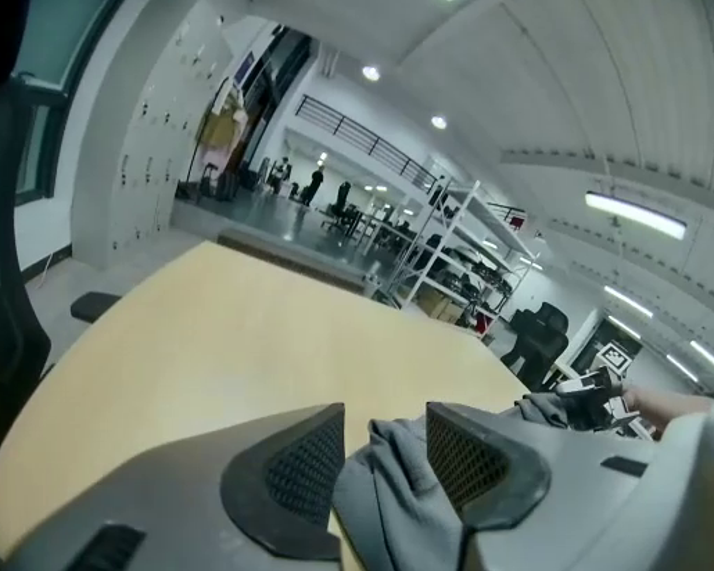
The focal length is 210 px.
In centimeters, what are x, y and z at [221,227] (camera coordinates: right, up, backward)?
(-149.5, 64.7, -212.3)

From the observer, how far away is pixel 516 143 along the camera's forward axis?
2.043 meters

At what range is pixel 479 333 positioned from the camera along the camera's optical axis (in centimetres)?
329.2

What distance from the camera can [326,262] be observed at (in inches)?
102.43

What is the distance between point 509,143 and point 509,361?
283.0 centimetres

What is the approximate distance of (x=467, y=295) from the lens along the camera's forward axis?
9.255 feet

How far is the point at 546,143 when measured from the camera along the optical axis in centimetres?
163.6

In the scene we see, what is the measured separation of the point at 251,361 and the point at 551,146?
128.29 inches

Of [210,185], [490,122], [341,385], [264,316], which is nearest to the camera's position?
[341,385]

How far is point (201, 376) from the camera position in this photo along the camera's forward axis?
0.609ft

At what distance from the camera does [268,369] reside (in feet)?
0.782

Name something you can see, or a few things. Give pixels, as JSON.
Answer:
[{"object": "grey cloth", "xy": [399, 521]}]

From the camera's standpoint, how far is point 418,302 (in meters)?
3.023

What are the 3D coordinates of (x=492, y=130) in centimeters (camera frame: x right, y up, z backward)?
(174.4, 215.0, -215.7)

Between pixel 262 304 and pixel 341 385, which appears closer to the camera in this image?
pixel 341 385

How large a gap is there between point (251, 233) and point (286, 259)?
0.493 m

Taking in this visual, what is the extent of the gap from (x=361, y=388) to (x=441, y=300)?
263.0 centimetres

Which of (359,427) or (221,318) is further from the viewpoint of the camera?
(221,318)
